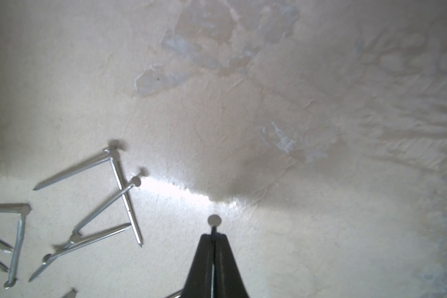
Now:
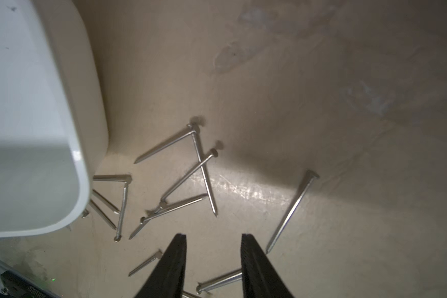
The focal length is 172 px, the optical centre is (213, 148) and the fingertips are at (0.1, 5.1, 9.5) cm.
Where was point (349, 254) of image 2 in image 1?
[265, 269]
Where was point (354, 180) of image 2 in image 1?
[268, 206]
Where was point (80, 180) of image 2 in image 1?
out of view
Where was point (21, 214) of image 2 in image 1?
out of view
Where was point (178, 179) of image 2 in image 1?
[95, 207]
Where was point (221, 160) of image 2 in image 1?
[146, 187]
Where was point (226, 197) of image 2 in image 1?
[152, 226]
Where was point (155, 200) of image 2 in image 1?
[65, 232]
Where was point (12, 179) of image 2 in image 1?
out of view
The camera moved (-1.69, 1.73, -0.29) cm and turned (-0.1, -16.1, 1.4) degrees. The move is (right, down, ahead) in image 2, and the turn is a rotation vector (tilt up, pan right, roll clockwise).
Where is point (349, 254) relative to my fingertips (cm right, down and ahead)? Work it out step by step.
Same point in image 1: (265, 269)
Lens distortion: small
With the camera's turn undone = (265, 269) rotated by (0.1, 16.1, -1.4) degrees = (328, 284)
Disparity in y = 284 - 254 = 30 px
Pixels from centre = 284 - 148 = 136 px
Depth = (focal length * move down - pixels from centre * move ahead) / disparity = (172 * 1.73 - 136 * (-0.29)) / 30 = (297.56 - (-39.44)) / 30 = 337 / 30 = 11.2 cm
Right of the camera ~ 9.0 cm
Down from the camera ~ 6.5 cm
From the fingertips = (right, down, depth) - fingertips = (9.0, 6.5, 11.2) - (0.1, 5.1, 9.5) = (8.9, 1.4, 1.7) cm
Between the fingers? no
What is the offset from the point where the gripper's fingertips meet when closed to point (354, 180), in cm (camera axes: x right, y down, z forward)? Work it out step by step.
Same point in image 1: (268, 206)
Lens distortion: small
With the camera's turn undone = (268, 206) rotated by (0.1, 16.1, -1.4) degrees = (330, 212)
Disparity in y = 212 - 180 = 32 px
Pixels from centre = 212 - 148 = 64 px
Depth = (focal length * move down - pixels from centre * move ahead) / disparity = (172 * 1.73 - 64 * (-0.29)) / 32 = (297.56 - (-18.56)) / 32 = 316.12 / 32 = 9.9 cm
Right of the camera = (x - centre x) * depth / focal length = (354 - 213) * 9.9 / 172 = 8.1 cm
Down from the camera = (y - centre y) * depth / focal length = (180 - 148) * 9.9 / 172 = 1.8 cm
From the fingertips = (right, down, depth) - fingertips = (8.1, 1.8, 9.9) - (0.1, 5.1, 9.5) = (8.0, -3.3, 0.4) cm
Between the fingers? no
